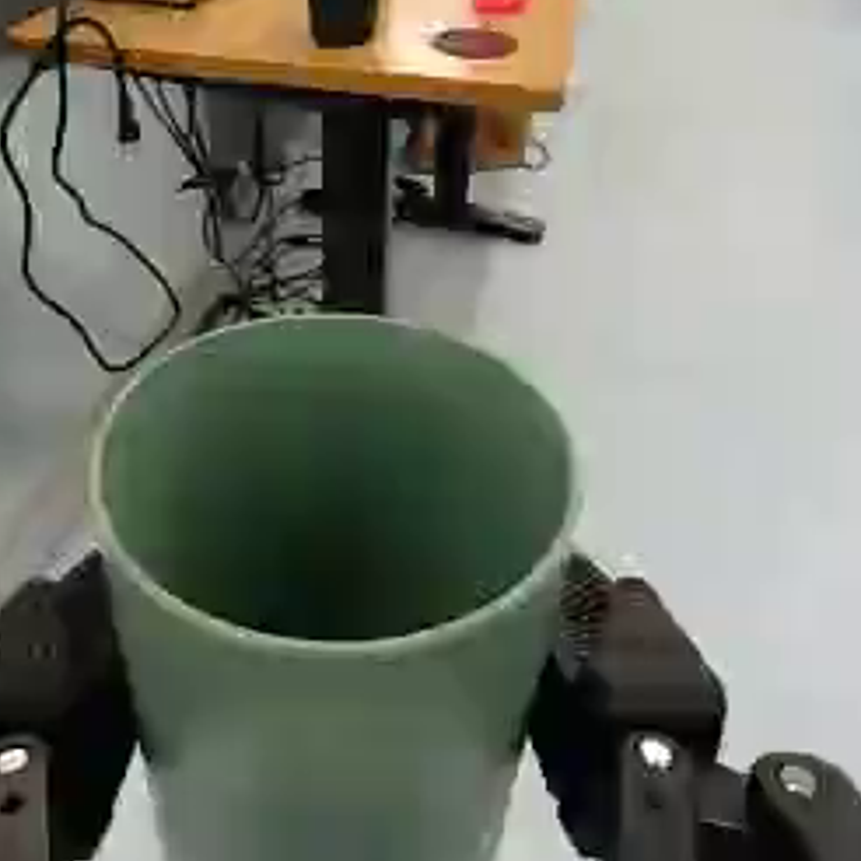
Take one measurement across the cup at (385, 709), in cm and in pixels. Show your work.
Actual size ≈ 5.8 cm
Edge pixels: (149, 756), (533, 680)
Size in the image = √((533 - 149)² + (756 - 680)²) = 391 px
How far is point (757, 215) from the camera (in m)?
2.052
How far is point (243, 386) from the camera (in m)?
0.156
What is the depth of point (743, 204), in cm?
209.3
